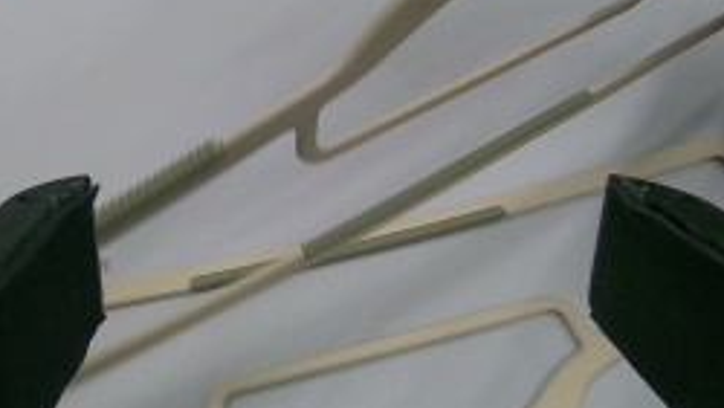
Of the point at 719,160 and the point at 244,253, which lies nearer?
the point at 244,253

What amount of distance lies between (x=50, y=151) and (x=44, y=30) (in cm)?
11.4

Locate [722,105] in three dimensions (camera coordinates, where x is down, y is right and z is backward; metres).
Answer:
(-0.055, 0.198, -0.372)

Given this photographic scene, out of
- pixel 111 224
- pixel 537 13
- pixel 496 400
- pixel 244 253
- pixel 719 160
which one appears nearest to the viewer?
pixel 111 224

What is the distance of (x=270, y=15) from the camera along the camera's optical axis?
40.2 centimetres

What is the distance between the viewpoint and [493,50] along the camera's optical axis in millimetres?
393

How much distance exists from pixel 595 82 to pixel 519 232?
0.127 m

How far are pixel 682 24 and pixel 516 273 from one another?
0.239m

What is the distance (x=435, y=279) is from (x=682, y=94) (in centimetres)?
19.9

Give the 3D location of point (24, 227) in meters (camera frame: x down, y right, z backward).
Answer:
(0.003, -0.041, -0.073)

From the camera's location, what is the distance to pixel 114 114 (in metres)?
0.333

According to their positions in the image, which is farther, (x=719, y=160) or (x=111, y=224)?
(x=719, y=160)

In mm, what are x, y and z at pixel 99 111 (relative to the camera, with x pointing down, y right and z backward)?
(-52, -146, -333)

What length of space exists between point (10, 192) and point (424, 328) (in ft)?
0.684

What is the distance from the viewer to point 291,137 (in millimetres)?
331

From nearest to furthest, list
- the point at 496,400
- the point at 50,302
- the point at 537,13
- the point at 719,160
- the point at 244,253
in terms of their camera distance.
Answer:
the point at 50,302 → the point at 496,400 → the point at 244,253 → the point at 719,160 → the point at 537,13

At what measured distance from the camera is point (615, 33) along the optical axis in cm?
41.2

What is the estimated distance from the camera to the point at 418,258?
11.38 inches

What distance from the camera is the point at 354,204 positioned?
0.306 metres

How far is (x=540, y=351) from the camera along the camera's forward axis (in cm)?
26.4

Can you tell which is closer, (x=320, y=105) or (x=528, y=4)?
(x=320, y=105)

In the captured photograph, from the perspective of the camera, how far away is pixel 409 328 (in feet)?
0.870

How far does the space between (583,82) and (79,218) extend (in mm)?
345
